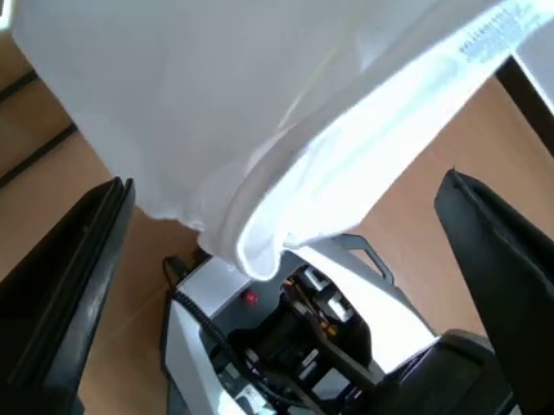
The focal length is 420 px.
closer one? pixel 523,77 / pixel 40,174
Pixel 40,174
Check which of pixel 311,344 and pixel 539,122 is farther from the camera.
Pixel 539,122
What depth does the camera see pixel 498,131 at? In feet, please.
~4.9ft
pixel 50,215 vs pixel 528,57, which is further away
Pixel 528,57
